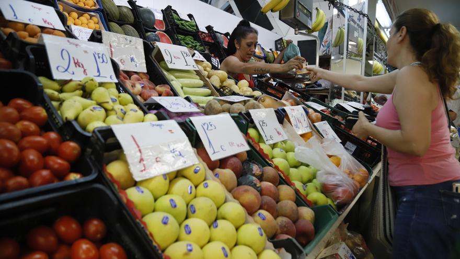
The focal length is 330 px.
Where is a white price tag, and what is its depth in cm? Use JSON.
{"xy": [154, 148], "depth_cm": 85.2}
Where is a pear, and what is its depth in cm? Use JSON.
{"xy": [91, 115], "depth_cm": 92.2}
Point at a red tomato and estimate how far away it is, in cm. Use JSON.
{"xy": [34, 144], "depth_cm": 75.5}
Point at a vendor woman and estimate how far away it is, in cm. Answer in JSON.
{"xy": [245, 54], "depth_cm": 246.4}
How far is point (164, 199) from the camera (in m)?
0.821
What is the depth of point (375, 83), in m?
1.629
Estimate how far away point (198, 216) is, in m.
0.847
